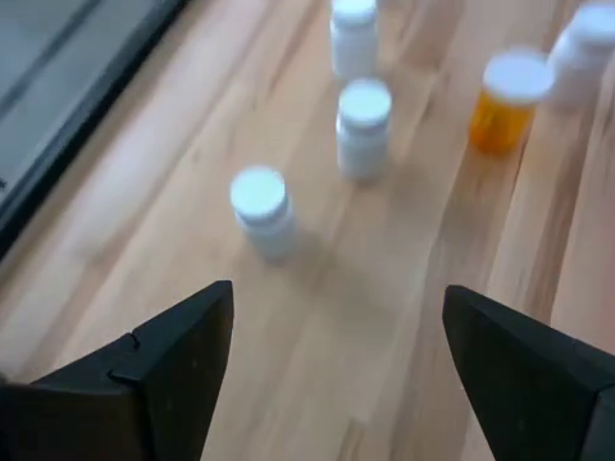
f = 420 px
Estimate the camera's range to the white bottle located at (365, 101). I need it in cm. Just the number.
27.8

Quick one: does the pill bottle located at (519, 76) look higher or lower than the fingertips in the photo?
higher

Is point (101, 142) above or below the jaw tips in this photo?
above

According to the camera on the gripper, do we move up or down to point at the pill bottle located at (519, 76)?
up

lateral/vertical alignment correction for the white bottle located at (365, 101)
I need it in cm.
2.8 to the right, 4.4 up

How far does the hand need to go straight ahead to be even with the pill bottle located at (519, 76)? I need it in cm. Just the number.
20.4

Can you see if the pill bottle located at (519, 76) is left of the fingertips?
no

